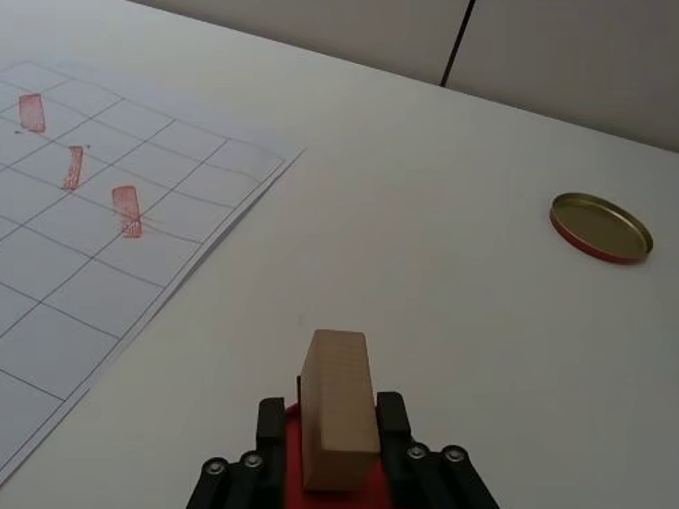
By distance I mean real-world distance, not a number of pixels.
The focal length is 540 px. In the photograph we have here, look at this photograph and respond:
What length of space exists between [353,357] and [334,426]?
1.00 inches

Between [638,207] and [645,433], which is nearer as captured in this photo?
[645,433]

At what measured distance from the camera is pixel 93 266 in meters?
0.237

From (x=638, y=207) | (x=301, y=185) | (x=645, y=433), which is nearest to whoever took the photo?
(x=645, y=433)

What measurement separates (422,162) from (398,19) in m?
0.154

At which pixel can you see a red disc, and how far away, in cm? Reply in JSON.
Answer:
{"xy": [343, 508], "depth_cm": 16.0}

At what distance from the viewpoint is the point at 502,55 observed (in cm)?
43.9

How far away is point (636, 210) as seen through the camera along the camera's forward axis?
0.362 metres

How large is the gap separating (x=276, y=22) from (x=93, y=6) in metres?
0.147

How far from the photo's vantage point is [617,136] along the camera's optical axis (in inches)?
17.16

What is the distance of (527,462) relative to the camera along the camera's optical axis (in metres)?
0.212

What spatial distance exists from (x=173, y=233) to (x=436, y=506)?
18.5 cm

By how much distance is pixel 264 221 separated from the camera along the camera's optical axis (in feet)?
0.929

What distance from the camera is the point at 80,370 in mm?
200

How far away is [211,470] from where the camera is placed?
0.457 feet

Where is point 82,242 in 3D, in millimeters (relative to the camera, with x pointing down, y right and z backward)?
(-5, -120, -245)

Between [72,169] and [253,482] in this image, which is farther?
[72,169]

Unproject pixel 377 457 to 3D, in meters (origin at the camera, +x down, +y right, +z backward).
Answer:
(0.060, 0.011, -0.155)
